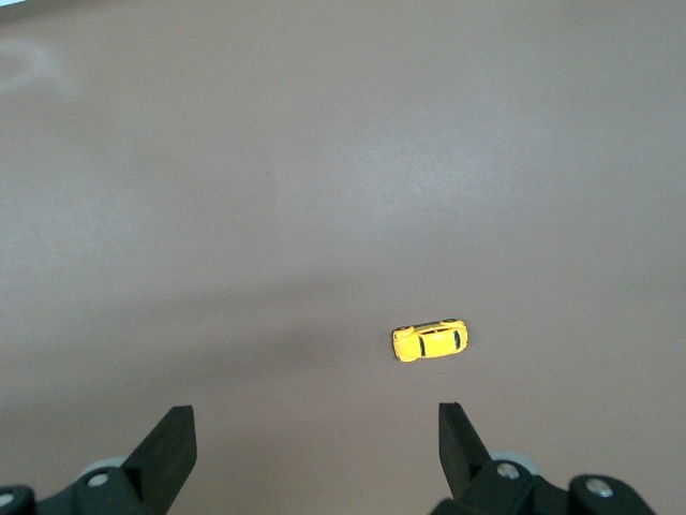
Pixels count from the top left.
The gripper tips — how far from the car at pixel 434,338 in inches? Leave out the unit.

17.0

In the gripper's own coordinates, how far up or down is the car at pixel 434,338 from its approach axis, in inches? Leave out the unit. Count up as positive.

-3.8

